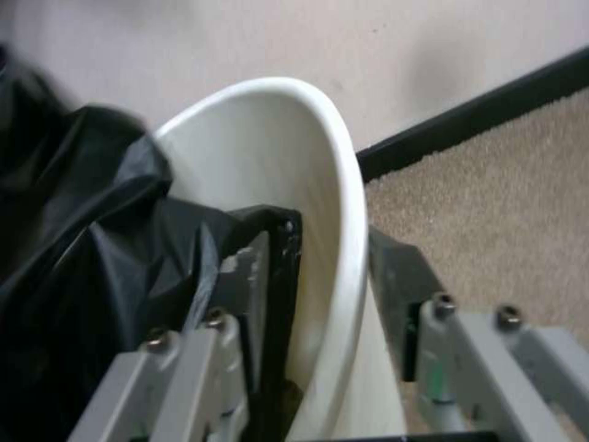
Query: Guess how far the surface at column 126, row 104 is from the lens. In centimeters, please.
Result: 41.9 cm.
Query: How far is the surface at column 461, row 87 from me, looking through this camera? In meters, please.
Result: Somewhere near 0.482 m.
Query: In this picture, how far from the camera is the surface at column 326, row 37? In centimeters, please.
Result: Roughly 40.9 cm.
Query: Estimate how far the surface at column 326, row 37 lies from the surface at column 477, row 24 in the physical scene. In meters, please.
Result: roughly 0.223 m
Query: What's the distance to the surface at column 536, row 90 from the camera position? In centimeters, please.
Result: Around 46.6 cm.
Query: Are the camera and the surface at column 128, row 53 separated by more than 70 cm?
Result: No
